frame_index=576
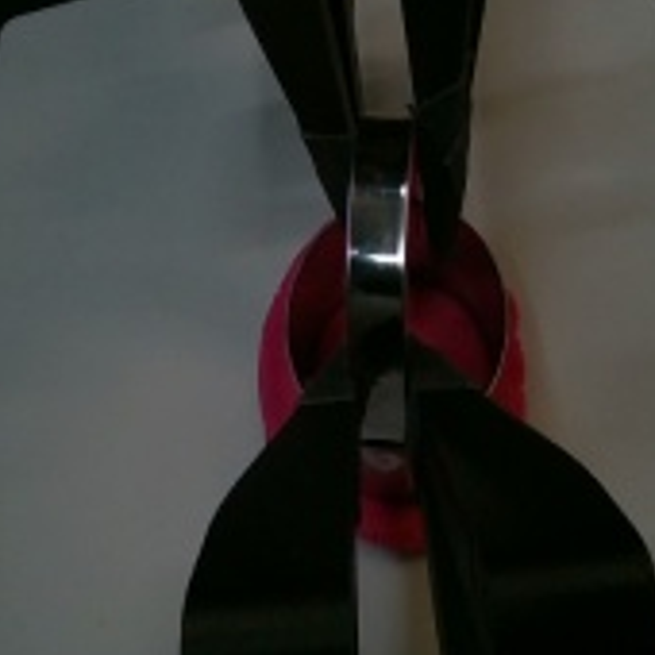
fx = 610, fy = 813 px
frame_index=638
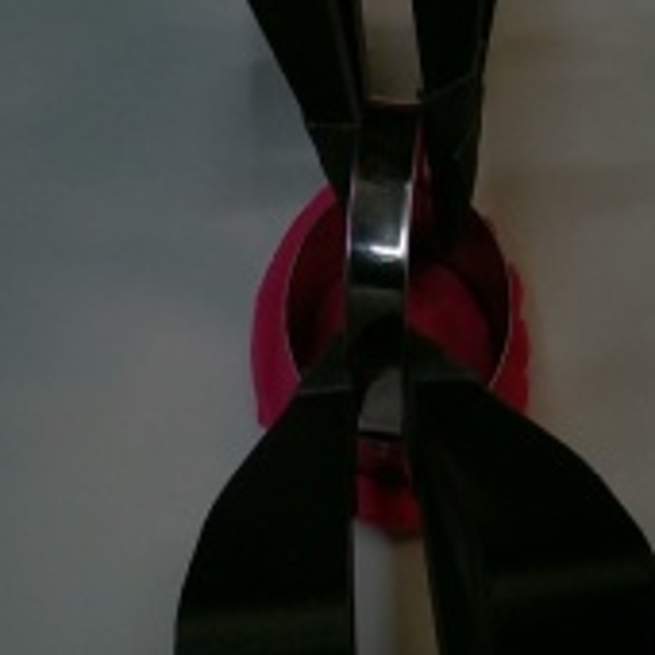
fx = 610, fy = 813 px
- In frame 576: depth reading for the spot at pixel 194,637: 7.2 cm.
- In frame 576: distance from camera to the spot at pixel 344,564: 7.9 cm.
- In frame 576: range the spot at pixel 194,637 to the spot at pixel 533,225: 12.1 cm.
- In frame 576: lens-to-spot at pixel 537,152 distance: 16.4 cm.
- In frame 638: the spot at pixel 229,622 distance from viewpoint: 7.2 cm.
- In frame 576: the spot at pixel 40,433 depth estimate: 16.7 cm.
